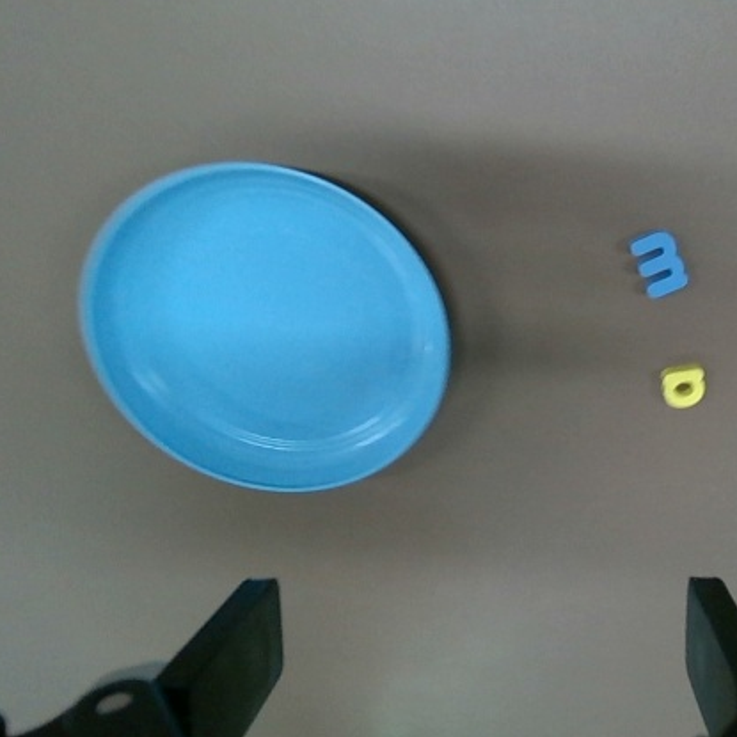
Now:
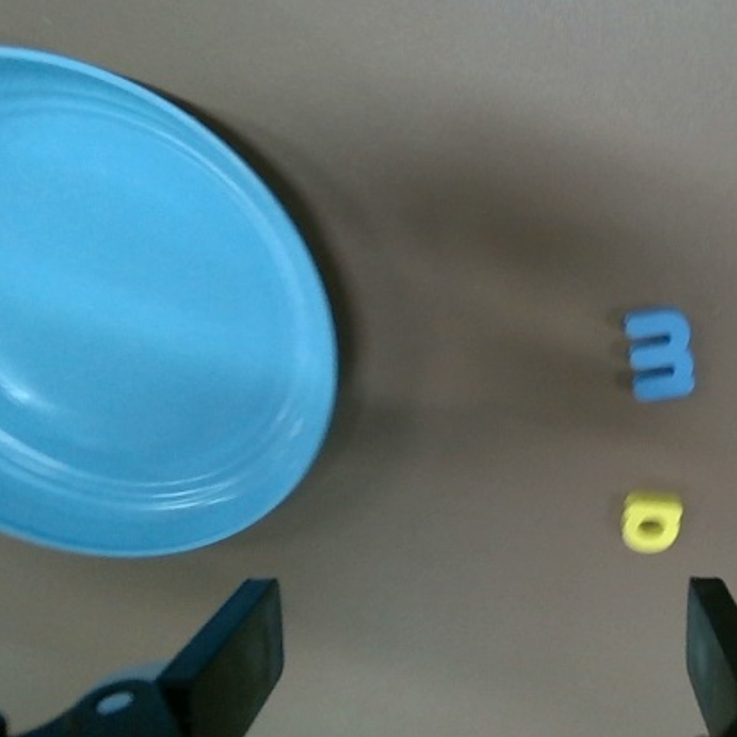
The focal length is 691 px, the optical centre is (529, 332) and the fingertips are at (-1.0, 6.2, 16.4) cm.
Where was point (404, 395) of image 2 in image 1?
[490, 330]
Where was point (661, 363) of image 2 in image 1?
[661, 268]
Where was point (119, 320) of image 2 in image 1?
[290, 328]
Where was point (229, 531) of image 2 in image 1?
[389, 459]
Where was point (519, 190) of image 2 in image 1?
[539, 176]
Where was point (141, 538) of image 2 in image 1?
[332, 475]
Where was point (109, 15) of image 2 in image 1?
[251, 127]
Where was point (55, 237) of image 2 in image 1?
[240, 283]
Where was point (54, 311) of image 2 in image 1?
[246, 334]
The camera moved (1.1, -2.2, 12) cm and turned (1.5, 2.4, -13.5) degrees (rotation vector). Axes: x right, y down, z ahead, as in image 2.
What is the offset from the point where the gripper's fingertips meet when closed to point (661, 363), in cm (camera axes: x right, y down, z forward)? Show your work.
Same point in image 1: (661, 268)
Lens distortion: small
Without the rotation = (661, 268) rotated by (-1.5, -2.4, 13.5) degrees = (640, 315)
Shift in y = 315 - 363 = -48 px
Pixels from centre = 315 - 332 = -17 px
Depth = (focal length * move down - pixels from centre * move ahead) / shift = (691 * (-2.2) - (-17) * 12) / (-48) = (-1520.2 - (-204)) / (-48) = -1316.2 / (-48) = 27.4 cm
Right of the camera = (x - centre x) * depth / focal length = (661 - 529) * 27.4 / 691 = 5.2 cm
Down from the camera = (y - centre y) * depth / focal length = (363 - 332) * 27.4 / 691 = 1.2 cm
From the fingertips = (right, down, depth) - fingertips = (5.2, 1.2, 27.4) - (-1.0, 6.2, 16.4) = (6.2, -5.0, 11.0) cm
Is that point where the fingertips would close? no
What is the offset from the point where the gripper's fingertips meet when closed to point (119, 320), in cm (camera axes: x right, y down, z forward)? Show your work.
Same point in image 1: (290, 328)
Lens distortion: small
Without the rotation = (290, 328) rotated by (-1.5, -2.4, 13.5) degrees = (263, 286)
Shift in x = 263 - 119 = 144 px
Pixels from centre = 263 - 529 = -266 px
Depth = (focal length * move right - pixels from centre * move ahead) / shift = (691 * 1.1 - (-266) * 12) / 144 = (760.1 - (-3192)) / 144 = 3952.1 / 144 = 27.4 cm
Right of the camera = (x - centre x) * depth / focal length = (119 - 529) * 27.4 / 691 = -16.3 cm
Down from the camera = (y - centre y) * depth / focal length = (320 - 332) * 27.4 / 691 = -0.5 cm
From the fingertips = (right, down, depth) - fingertips = (-16.3, -0.5, 27.4) - (-1.0, 6.2, 16.4) = (-15.3, -6.7, 11.0) cm
Is that point where the fingertips would close? no
